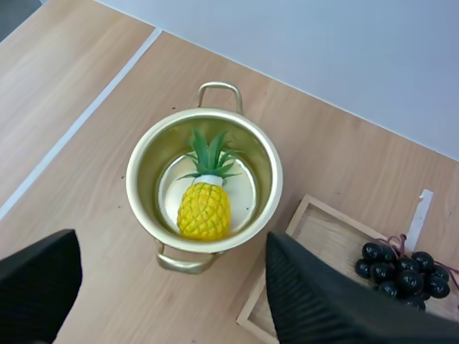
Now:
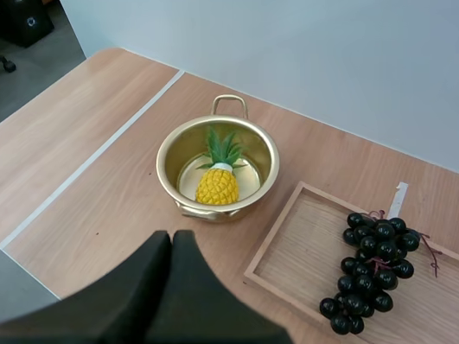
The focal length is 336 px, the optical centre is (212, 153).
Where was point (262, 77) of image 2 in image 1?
[261, 47]
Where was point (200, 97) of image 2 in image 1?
[182, 67]
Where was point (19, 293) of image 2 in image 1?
hidden
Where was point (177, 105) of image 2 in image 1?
[154, 80]
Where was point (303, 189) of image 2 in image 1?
[310, 205]
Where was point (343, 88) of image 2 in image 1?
[367, 72]
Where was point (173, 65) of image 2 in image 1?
[147, 21]
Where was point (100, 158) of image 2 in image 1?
[60, 155]
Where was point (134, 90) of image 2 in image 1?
[99, 57]
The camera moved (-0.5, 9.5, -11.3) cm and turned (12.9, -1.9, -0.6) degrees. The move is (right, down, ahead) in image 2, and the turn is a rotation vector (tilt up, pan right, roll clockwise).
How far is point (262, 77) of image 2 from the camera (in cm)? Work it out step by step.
Same point in image 1: (261, 47)
Lens distortion: small
Without the rotation = (261, 47) rotated by (-12.9, 1.9, 0.6) degrees = (271, 126)
Shift in y = 126 - 77 = 49 px
Pixels from centre = 126 - 153 = -27 px
Depth = (focal length * move down - pixels from centre * move ahead) / shift = (336 * 9.5 - (-27) * (-11.3)) / 49 = (3192 - 305.1) / 49 = 2886.9 / 49 = 58.9 cm
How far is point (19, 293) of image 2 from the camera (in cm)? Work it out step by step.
Same point in image 1: hidden, so can't triangulate
Depth ≈ 116.4 cm
